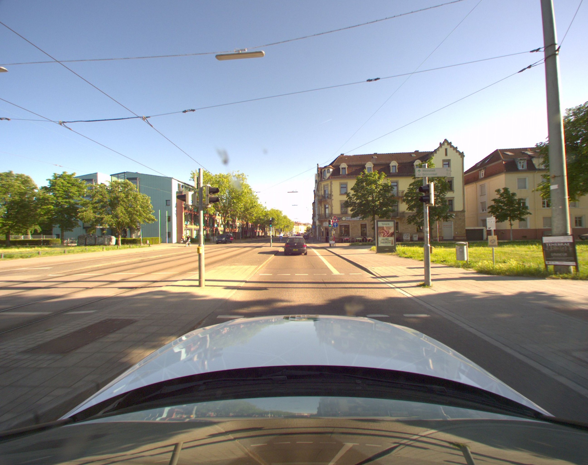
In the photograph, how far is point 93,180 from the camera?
45479 millimetres

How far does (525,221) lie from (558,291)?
148 ft

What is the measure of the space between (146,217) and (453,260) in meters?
34.5

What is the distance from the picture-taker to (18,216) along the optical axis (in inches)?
1165

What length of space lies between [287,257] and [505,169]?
43.8 meters

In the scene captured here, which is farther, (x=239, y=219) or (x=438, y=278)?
(x=239, y=219)

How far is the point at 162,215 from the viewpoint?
4462 centimetres

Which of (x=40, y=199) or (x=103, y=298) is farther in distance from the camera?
(x=40, y=199)

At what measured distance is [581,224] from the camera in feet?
118

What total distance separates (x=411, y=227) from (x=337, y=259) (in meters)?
30.7

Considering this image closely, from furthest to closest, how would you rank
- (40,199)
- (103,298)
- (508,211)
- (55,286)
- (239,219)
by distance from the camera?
(239,219) > (40,199) > (508,211) > (55,286) > (103,298)

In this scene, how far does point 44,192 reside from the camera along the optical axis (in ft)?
112

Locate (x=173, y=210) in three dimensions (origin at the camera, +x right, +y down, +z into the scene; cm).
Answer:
(-2548, -413, 4499)

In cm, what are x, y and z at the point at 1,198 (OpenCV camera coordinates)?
(-3935, -431, 2917)

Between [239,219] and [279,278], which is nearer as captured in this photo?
[279,278]

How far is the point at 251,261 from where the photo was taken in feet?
38.6

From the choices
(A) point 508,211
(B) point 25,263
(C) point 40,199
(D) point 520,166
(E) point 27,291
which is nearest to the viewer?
(E) point 27,291

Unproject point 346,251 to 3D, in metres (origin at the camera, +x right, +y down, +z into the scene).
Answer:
(4.14, 1.68, 18.67)

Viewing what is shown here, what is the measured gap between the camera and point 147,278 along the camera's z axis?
26.4 feet

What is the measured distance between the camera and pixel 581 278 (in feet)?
20.3

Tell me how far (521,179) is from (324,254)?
4196 centimetres

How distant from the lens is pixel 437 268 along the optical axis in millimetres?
8805

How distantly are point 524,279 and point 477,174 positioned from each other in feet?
161
